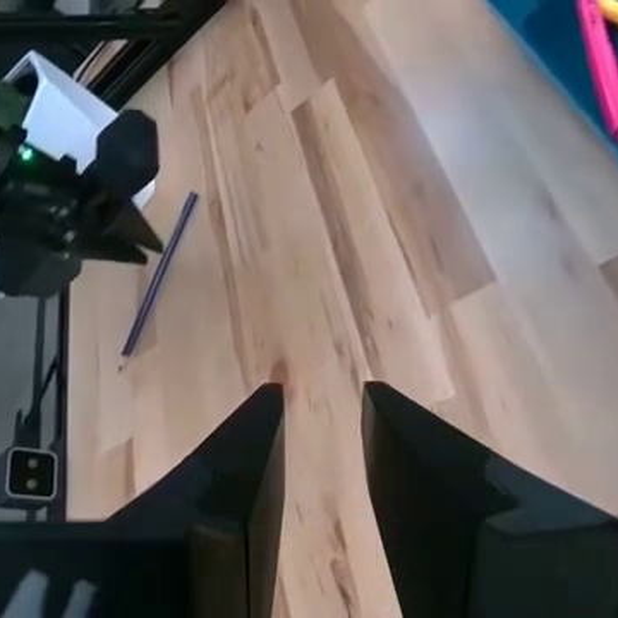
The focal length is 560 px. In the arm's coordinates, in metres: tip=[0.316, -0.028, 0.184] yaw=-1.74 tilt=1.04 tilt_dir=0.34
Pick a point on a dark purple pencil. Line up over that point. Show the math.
Dark purple pencil: pixel (191, 198)
Where the gripper would land: (587, 519)
Offset right in the image ≈ -0.263 m
Offset up in the image ≈ 0.303 m
Image right, in the arm's axes = (cos(yaw), sin(yaw)) = (cos(-1.74), sin(-1.74)) = (-0.168, -0.986)
Image up, in the arm's axes = (-sin(yaw), cos(yaw)) = (0.986, -0.168)
Move = offset right × image right + offset up × image up = -0.263 × (-0.168, -0.986) + 0.303 × (0.986, -0.168) = (0.343, 0.208) m
Goal = tip + move = (0.316, -0.028) + (0.343, 0.208) = (0.659, 0.180) m
Length of the move = √(0.343² + 0.208²) = 0.401 m
Lined up before moving (within 0.02 m)? 0.401 ≥ 0.02, so no
